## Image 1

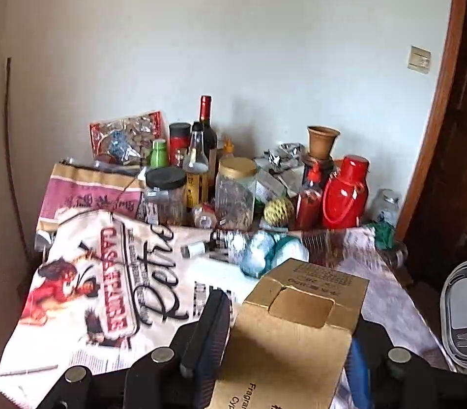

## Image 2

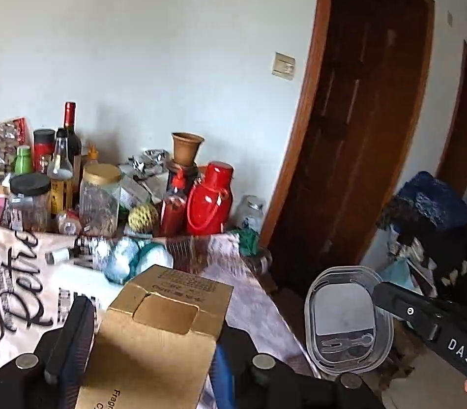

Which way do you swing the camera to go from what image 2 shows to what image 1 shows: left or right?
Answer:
left
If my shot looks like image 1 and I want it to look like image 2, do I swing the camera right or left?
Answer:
right
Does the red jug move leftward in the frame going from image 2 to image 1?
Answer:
no
